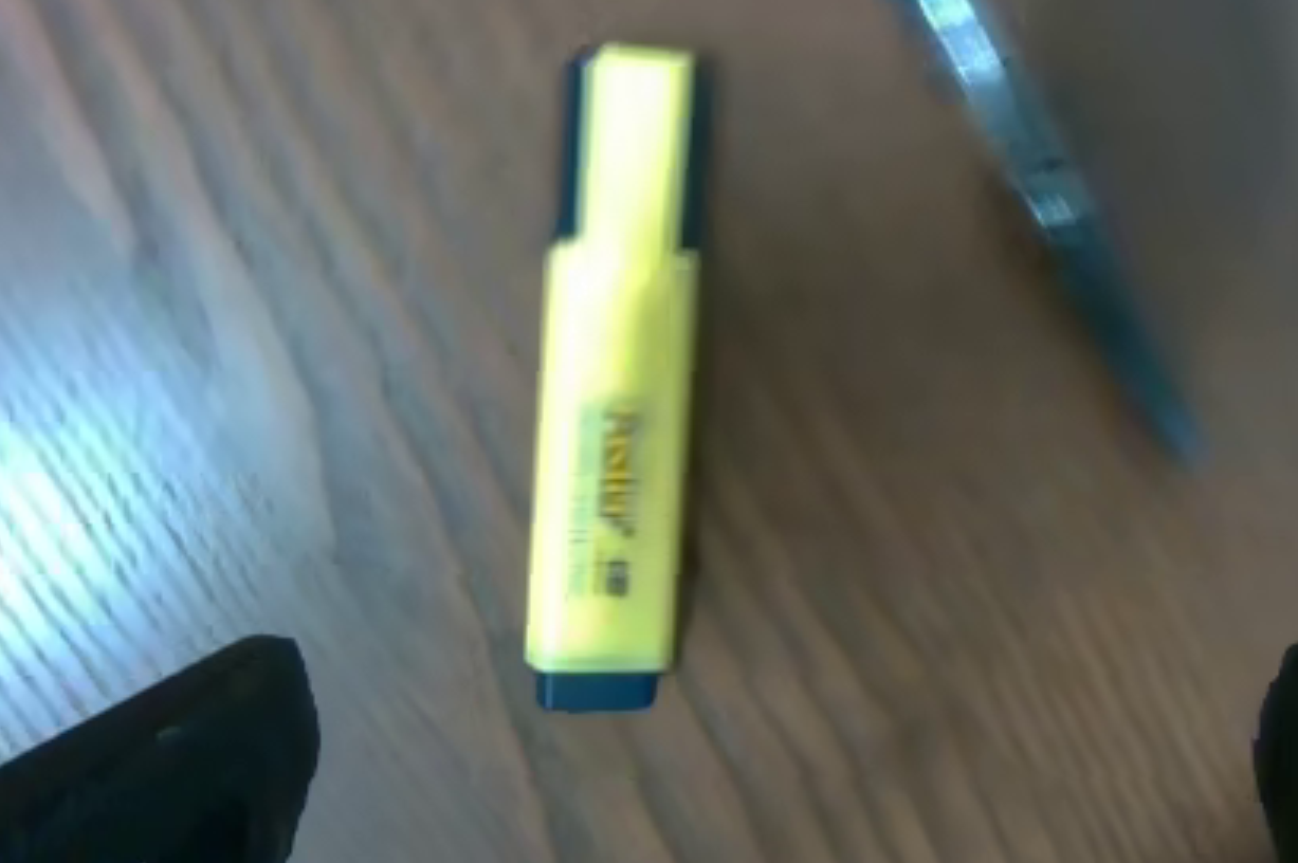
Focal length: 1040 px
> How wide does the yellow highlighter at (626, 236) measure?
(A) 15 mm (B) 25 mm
B
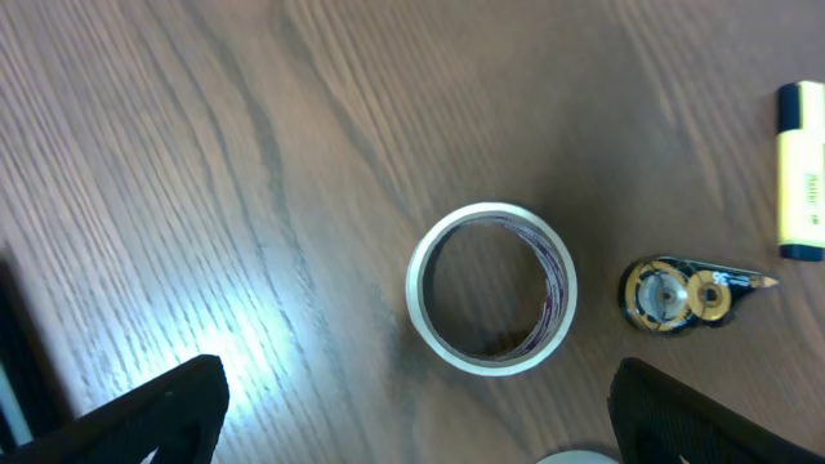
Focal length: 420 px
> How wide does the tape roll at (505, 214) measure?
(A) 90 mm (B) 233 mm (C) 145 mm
A
